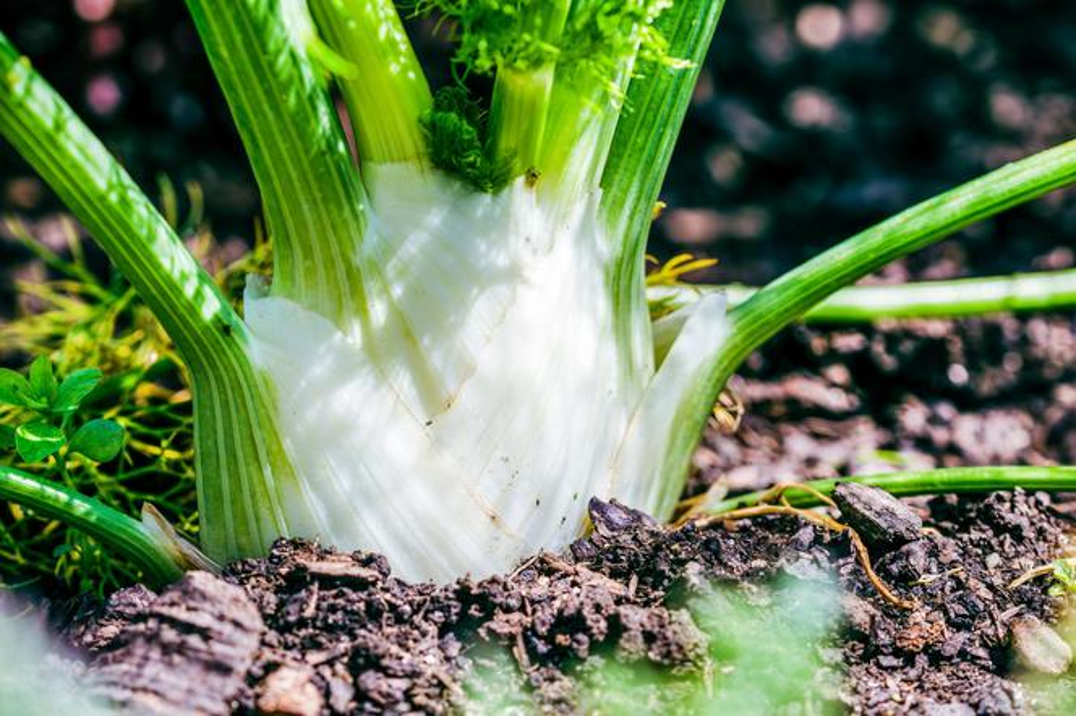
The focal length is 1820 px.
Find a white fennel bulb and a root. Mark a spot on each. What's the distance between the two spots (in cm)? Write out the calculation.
White fennel bulb: pixel (467, 381), depth ≈ 32.9 cm
Root: pixel (814, 520), depth ≈ 35.0 cm
Gap across the image ≈ 7.1 cm
Depth gap = 35.0 - 32.9 = 2.1 cm
Total distance = √(gap across the image² + depth gap²) = √(7.1² + 2.1²) = 7.4 cm
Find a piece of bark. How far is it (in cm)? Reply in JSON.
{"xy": [877, 515], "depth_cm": 34.1}
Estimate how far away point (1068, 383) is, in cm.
45.5
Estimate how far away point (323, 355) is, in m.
0.327
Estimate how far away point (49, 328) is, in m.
0.437
